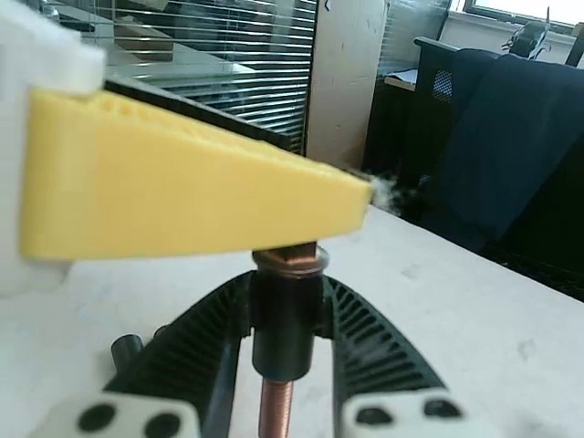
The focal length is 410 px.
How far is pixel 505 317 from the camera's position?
370mm

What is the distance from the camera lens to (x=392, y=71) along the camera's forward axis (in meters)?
1.825

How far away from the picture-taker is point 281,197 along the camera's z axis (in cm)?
9.4

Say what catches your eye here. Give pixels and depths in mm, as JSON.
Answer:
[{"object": "black sleeve", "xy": [285, 328], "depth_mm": 120}]

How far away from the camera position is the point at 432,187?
584 millimetres

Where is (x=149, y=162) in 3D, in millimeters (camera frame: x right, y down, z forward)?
(-26, -10, 71)

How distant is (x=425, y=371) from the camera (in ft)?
0.290

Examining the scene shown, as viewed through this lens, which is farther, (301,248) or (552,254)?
(552,254)

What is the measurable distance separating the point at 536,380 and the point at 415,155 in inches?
16.89

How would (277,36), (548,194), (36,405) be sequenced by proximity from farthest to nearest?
(277,36) → (548,194) → (36,405)

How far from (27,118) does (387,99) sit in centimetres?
186.3

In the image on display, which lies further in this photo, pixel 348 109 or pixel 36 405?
pixel 348 109

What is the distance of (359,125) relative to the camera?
5.510 feet

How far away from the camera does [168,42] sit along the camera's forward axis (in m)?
0.940

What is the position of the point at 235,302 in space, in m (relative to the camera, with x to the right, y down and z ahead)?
(-0.018, 0.023, 0.114)

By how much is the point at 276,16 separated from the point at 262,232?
117.2 cm

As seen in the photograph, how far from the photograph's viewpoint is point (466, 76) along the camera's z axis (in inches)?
20.70

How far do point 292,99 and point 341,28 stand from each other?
0.284 metres
